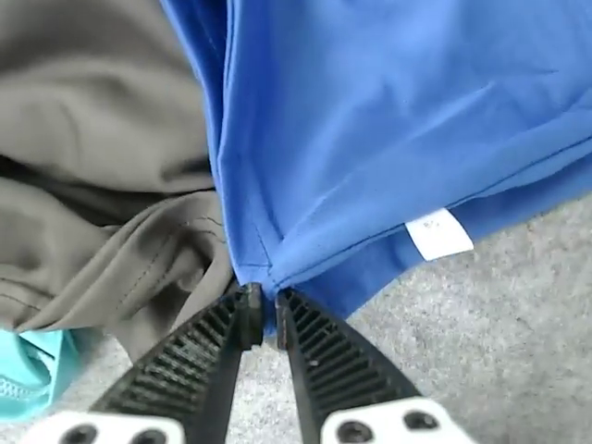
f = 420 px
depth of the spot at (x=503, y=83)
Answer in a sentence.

Measured from the camera, the spot at (x=503, y=83) is 0.146 m away.

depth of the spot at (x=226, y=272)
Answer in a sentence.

Measured from the camera, the spot at (x=226, y=272) is 0.155 m away.

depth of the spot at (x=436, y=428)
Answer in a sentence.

Measured from the camera, the spot at (x=436, y=428) is 0.071 m away.

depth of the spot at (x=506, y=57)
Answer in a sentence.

Measured from the camera, the spot at (x=506, y=57) is 0.145 m away.

